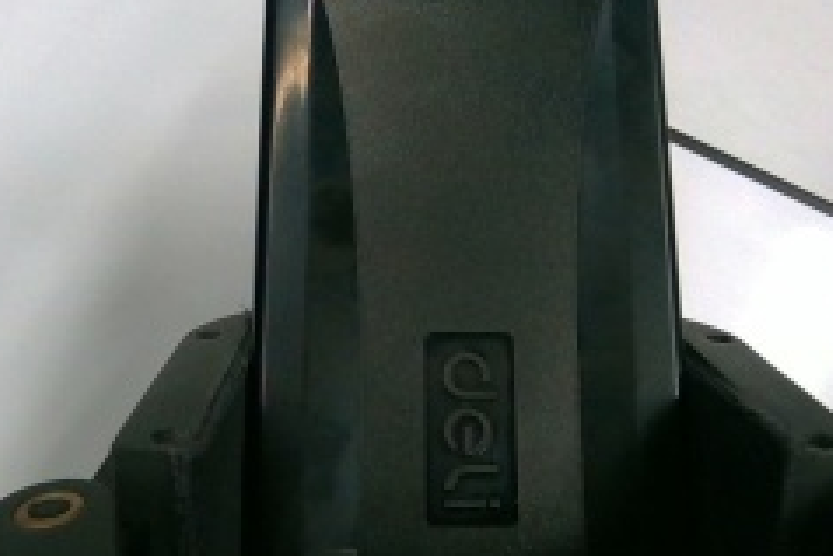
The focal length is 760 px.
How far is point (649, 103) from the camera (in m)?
0.083
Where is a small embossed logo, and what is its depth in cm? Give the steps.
Location: (467, 358)
Edges: (468, 333), (473, 521)
Apparent size = sqrt((473 - 468)^2 + (521 - 333)^2) = 188 px
Actual size: about 1.9 cm
Depth = focal length * actual size / apparent size = 760 * 1.9 / 188 = 7.7 cm
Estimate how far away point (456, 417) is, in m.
0.078
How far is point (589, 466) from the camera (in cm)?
7.7
